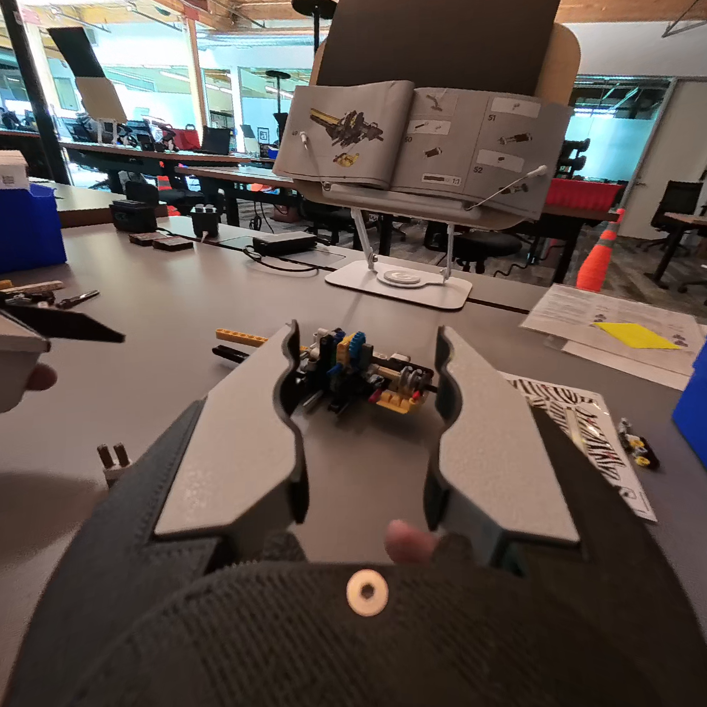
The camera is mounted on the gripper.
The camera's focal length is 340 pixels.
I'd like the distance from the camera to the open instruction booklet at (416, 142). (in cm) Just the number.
42.2

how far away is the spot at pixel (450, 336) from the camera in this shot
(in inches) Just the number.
4.8

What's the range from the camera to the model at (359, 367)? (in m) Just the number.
0.280

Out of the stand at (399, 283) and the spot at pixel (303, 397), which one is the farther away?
stand at (399, 283)

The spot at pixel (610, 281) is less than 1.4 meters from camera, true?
No.

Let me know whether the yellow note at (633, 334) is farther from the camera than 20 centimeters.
Yes.

